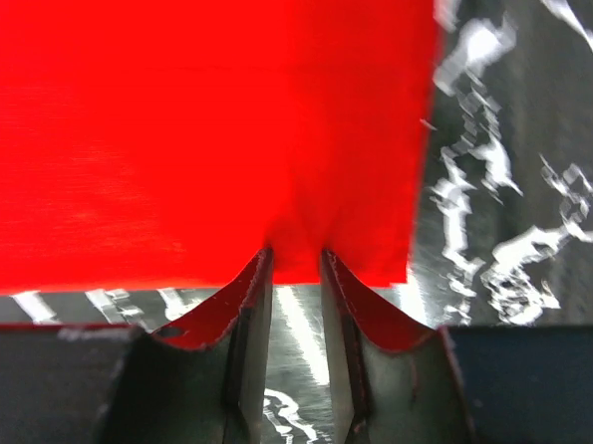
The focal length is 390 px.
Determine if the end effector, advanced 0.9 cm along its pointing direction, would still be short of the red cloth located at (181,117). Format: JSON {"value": true}
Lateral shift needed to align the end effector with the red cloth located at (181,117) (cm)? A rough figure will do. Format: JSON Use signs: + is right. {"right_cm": -4}
